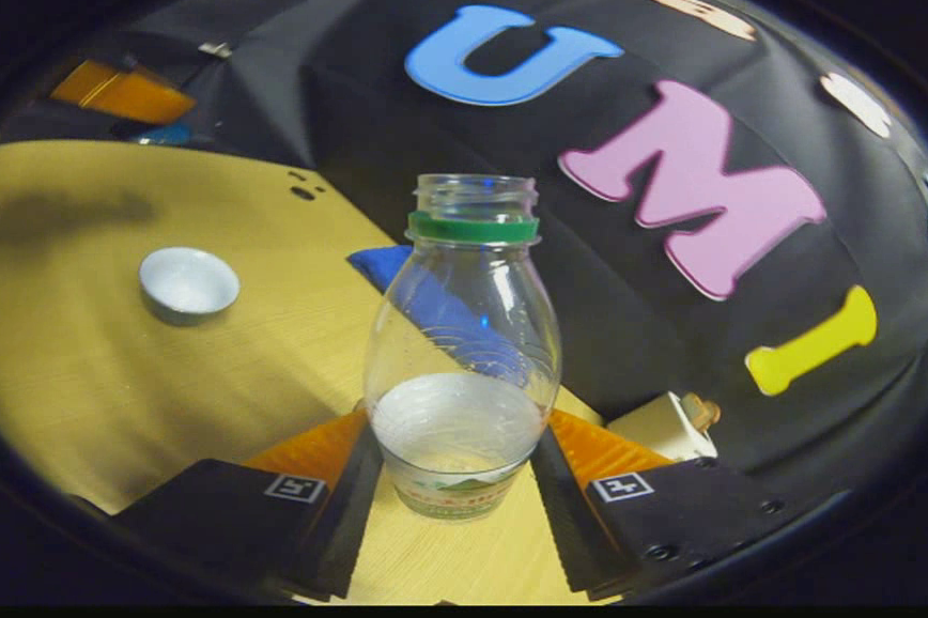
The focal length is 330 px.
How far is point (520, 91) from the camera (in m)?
0.390
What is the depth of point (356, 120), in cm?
51.2
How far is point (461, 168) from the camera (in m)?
0.497
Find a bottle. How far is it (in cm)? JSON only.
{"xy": [461, 366], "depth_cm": 8.9}
